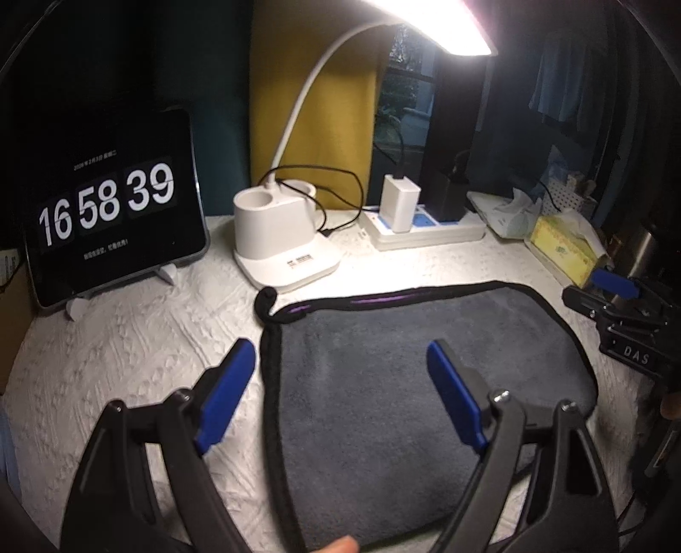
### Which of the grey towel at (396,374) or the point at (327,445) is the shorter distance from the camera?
the point at (327,445)

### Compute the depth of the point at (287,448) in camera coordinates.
4.9 inches

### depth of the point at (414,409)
6.1 inches

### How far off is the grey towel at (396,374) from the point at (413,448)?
2.3 inches

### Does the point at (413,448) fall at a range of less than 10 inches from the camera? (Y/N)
Y

